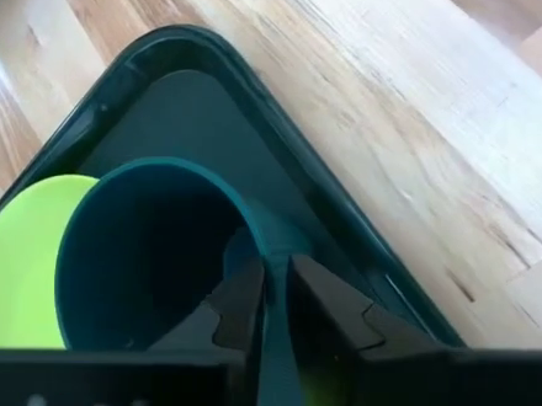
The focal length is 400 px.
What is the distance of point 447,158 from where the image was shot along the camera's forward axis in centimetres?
19.3

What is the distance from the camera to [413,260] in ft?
0.639

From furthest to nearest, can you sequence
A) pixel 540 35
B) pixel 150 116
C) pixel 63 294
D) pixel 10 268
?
pixel 10 268 → pixel 150 116 → pixel 540 35 → pixel 63 294

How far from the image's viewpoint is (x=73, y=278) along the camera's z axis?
0.139 m

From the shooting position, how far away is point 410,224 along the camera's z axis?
0.197 meters

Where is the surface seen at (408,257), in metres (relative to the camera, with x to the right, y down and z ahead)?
(0.065, 0.026, 0.196)

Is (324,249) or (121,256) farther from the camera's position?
(324,249)

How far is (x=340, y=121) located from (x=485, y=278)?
0.101 meters

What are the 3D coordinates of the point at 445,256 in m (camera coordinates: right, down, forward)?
(0.079, 0.025, 0.190)

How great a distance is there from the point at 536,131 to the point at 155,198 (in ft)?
0.535

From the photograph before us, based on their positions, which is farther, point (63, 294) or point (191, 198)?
point (191, 198)

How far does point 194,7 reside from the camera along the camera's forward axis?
26.0cm

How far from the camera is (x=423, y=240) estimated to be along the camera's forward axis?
19.4 cm

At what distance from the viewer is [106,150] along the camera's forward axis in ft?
0.914

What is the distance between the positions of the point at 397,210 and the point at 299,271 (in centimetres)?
12.1

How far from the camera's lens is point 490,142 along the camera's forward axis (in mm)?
186

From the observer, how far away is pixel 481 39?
7.51 inches

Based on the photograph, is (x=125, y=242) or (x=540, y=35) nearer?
(x=125, y=242)

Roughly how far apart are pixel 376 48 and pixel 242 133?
0.084 metres

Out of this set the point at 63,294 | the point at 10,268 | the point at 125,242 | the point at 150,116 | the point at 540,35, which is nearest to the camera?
the point at 63,294

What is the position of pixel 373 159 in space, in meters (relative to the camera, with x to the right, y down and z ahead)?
(0.051, -0.022, 0.206)

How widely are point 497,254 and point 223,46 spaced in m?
0.171

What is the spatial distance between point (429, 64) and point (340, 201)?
79mm
